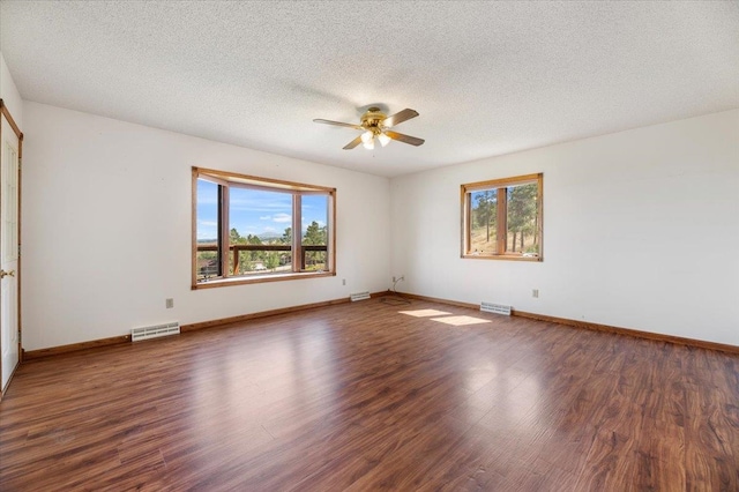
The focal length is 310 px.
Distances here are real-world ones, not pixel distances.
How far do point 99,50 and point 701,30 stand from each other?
165 inches

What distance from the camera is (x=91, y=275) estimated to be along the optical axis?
3439 millimetres

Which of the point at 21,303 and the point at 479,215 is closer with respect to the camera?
the point at 21,303

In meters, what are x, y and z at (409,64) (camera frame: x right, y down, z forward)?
(0.31, -1.40, 2.41)

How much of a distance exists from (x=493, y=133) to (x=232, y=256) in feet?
13.7

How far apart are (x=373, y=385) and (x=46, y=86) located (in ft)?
12.9

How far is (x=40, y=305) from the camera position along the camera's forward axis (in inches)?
125

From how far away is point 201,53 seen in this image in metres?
2.32

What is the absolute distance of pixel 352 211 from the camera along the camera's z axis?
609cm

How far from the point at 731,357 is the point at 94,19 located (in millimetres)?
6104

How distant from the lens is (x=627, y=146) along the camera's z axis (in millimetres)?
3930

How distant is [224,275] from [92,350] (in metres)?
1.68

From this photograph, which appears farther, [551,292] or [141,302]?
[551,292]

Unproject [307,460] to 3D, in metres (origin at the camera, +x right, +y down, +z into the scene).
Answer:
(-0.33, 1.14, 1.66)

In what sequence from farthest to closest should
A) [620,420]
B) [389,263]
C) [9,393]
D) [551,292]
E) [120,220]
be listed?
[389,263] → [551,292] → [120,220] → [9,393] → [620,420]

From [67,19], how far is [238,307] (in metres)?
3.50

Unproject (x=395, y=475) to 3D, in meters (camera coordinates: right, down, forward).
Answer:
(0.13, 1.14, 1.55)

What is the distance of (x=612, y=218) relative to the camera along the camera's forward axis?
13.3 ft

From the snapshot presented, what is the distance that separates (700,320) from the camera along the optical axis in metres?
3.50

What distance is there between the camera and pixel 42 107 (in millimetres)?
3180

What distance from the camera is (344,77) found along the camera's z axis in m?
2.62

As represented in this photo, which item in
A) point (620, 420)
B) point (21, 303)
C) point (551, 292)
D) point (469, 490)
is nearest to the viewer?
point (469, 490)

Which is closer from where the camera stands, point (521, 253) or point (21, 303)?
point (21, 303)
